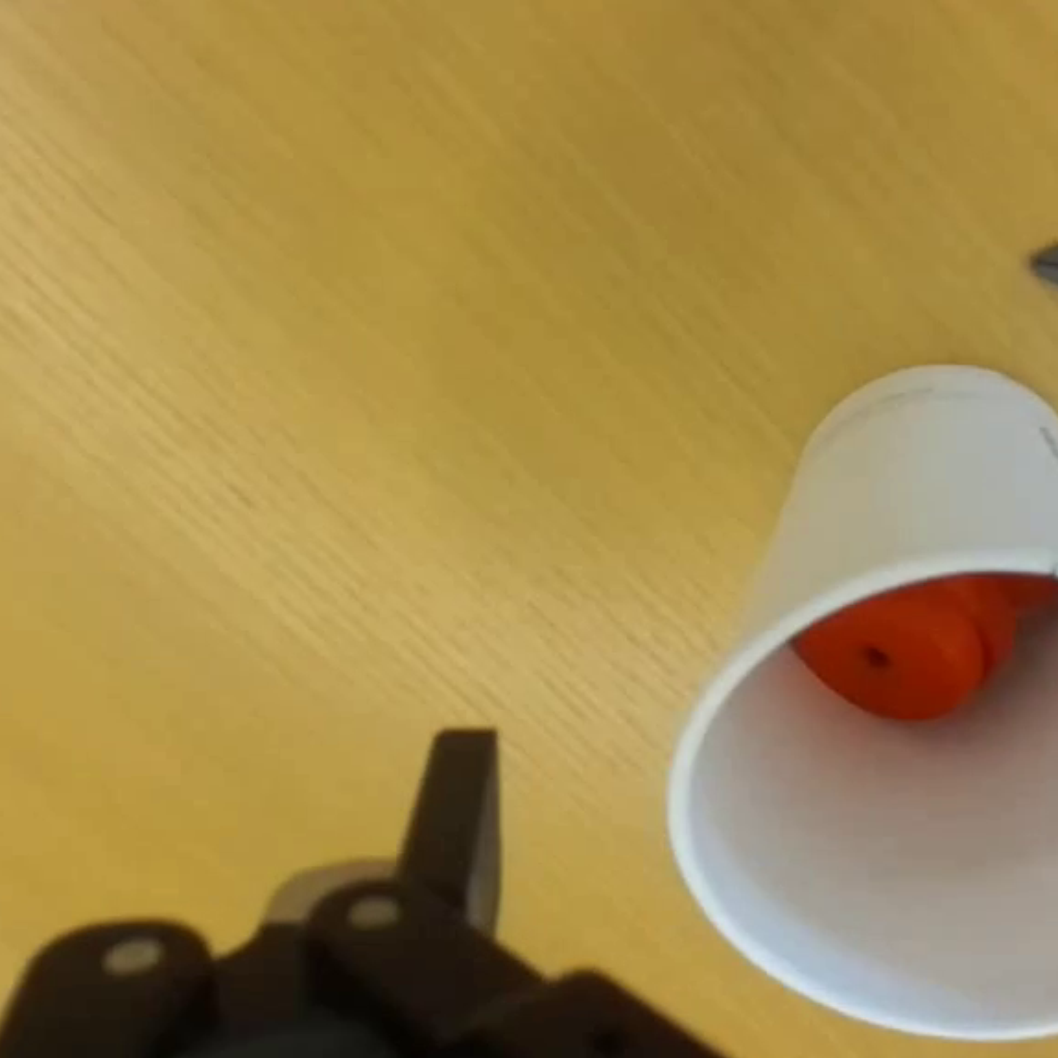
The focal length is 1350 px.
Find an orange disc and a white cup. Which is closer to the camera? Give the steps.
Orange disc: at (909, 647), depth ≈ 26.5 cm
White cup: at (950, 865), depth ≈ 23.9 cm
Compare the depths: 23.9 < 26.5
Answer: white cup
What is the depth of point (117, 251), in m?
0.29
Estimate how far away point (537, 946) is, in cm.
37.0
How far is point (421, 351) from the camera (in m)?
0.29
